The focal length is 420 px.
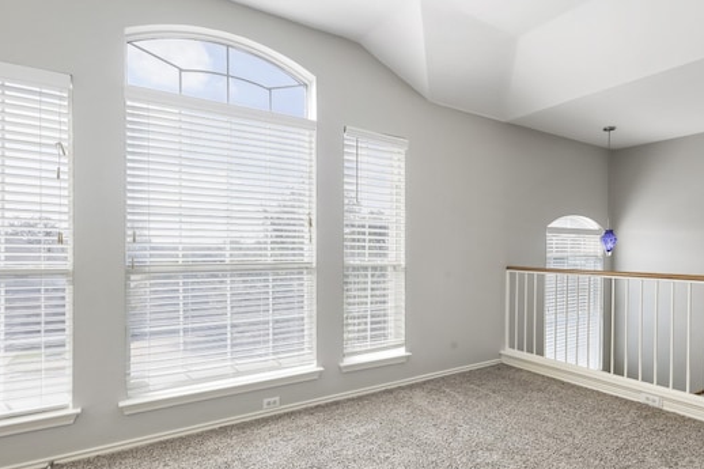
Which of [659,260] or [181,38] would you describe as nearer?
[181,38]

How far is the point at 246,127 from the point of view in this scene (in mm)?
2994

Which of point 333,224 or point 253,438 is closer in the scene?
point 253,438

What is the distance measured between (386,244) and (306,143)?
1085 millimetres

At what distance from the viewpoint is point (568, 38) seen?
302cm

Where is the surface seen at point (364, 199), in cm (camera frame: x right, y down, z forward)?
(12, -30, 348)

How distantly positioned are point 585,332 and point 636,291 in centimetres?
97

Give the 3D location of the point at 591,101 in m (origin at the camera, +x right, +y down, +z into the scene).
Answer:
(2.19, -1.21, 3.66)

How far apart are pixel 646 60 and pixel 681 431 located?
8.54 ft

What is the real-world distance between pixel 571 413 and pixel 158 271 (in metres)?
2.96

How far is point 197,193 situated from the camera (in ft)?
9.24

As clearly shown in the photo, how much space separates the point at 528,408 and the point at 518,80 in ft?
8.96

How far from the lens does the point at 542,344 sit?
173 inches

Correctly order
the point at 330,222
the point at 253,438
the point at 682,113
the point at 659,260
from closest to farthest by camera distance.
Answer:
the point at 253,438 → the point at 330,222 → the point at 682,113 → the point at 659,260

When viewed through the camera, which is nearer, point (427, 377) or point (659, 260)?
point (427, 377)

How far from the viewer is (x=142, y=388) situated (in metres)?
2.65

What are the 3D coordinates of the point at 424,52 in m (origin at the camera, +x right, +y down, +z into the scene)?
(0.57, -1.41, 3.19)

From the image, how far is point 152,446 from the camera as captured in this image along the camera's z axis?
2576 millimetres

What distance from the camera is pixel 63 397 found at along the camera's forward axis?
2425 mm

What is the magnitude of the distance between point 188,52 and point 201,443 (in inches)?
99.4

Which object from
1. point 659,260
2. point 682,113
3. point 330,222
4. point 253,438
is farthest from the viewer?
point 659,260

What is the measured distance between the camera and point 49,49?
241cm

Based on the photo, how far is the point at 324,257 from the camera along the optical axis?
324cm
